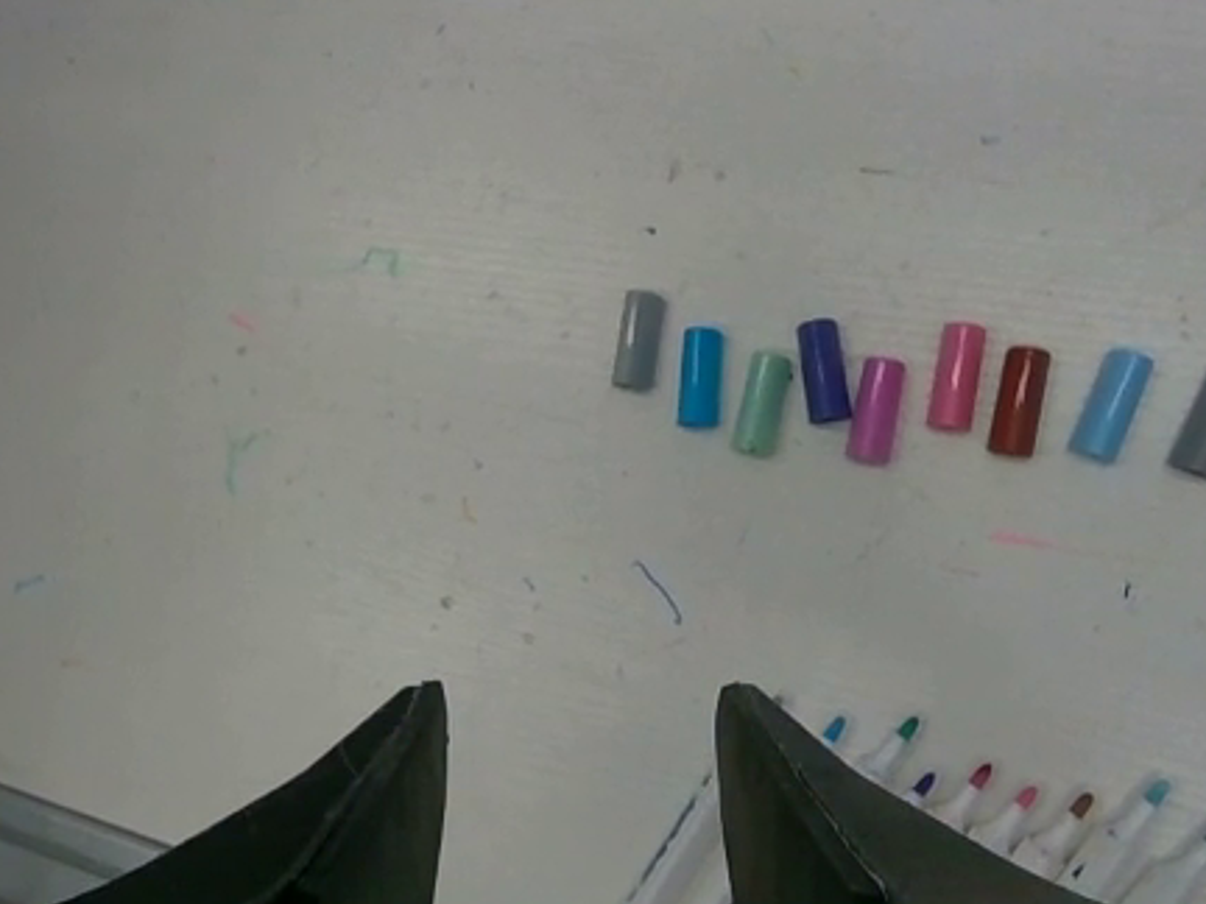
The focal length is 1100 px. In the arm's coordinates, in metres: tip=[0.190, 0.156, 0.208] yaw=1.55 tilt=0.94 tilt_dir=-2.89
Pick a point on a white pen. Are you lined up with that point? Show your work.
White pen: at (1104, 849)
Going straight down, the gripper lands at: (807, 583)
Error right in the picture ≈ 0.083 m
Error up in the picture ≈ -0.071 m
Picture right, in the arm's axes = (cos(yaw), sin(yaw)) = (cos(1.55), sin(1.55)) = (0.021, 1.000)
Picture up, in the arm's axes = (-sin(yaw), cos(yaw)) = (-1.000, 0.021)
Move = error right · picture right + error up · picture up = 0.083 · (0.021, 1.000) + (-0.071) · (-1.000, 0.021) = (0.073, 0.082) m
New position = tip + move = (0.190, 0.156) + (0.073, 0.082) = (0.263, 0.238) m
Length of the move = √(0.073² + 0.082²) = 0.110 m
Lined up (within 0.02 m)? 0.110 ≥ 0.02, so no
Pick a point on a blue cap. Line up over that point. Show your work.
Blue cap: at (1120, 380)
Going straight down, the gripper lands at: (807, 583)
Error right in the picture ≈ 0.087 m
Error up in the picture ≈ 0.057 m
Picture right, in the arm's axes = (cos(yaw), sin(yaw)) = (cos(1.55), sin(1.55)) = (0.021, 1.000)
Picture up, in the arm's axes = (-sin(yaw), cos(yaw)) = (-1.000, 0.021)
Move = error right · picture right + error up · picture up = 0.087 · (0.021, 1.000) + 0.057 · (-1.000, 0.021) = (-0.055, 0.088) m
New position = tip + move = (0.190, 0.156) + (-0.055, 0.088) = (0.135, 0.244) m
Length of the move = √((-0.055)² + 0.088²) = 0.104 m
Lined up before the move (within 0.02 m)? 0.104 ≥ 0.02, so no
